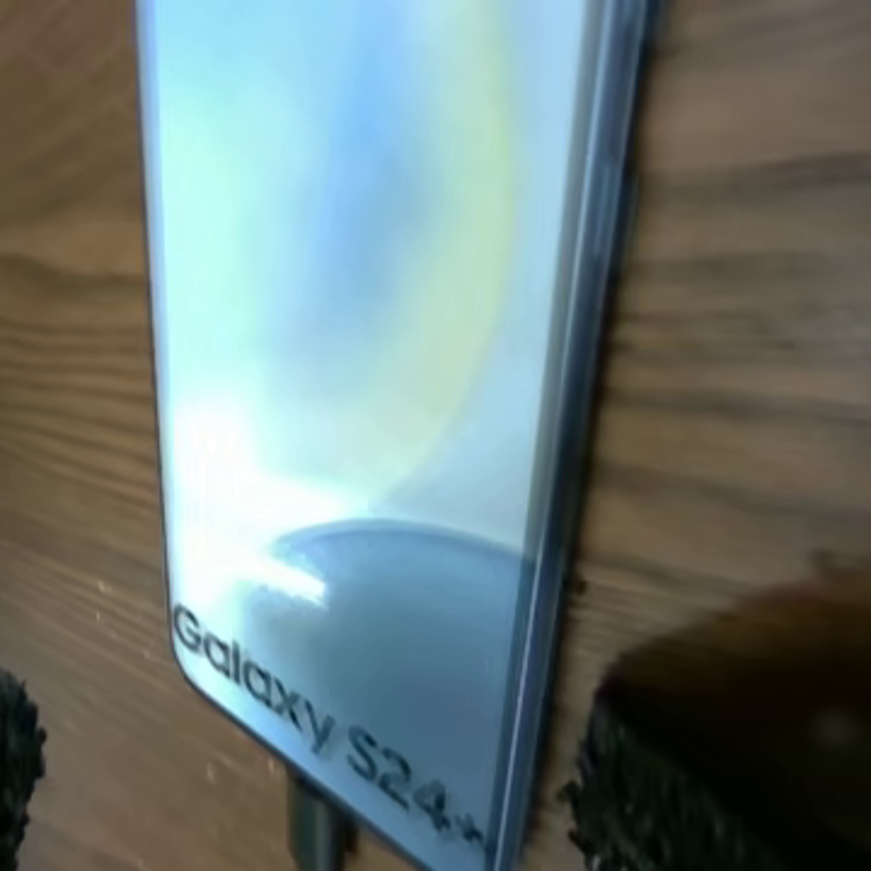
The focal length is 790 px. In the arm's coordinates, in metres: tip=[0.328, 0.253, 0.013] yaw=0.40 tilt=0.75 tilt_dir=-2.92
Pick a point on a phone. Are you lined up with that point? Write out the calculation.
Phone: pixel (390, 185)
Spot straight below the gripper: (404, 661)
Gap right in the image ≈ -0.004 m
Gap up in the image ≈ 0.062 m
Image right, in the arm's axes = (cos(yaw), sin(yaw)) = (cos(0.40), sin(0.40)) = (0.921, 0.389)
Image up, in the arm's axes = (-sin(yaw), cos(yaw)) = (-0.389, 0.921)
Move = gap right × image right + gap up × image up = -0.004 × (0.921, 0.389) + 0.062 × (-0.389, 0.921) = (-0.028, 0.056) m
New position = tip + move = (0.328, 0.253) + (-0.028, 0.056) = (0.300, 0.309) m
Distance to move = √((-0.028)² + 0.056²) = 0.063 m
Lined up (within 0.02 m)? 0.063 ≥ 0.02, so no
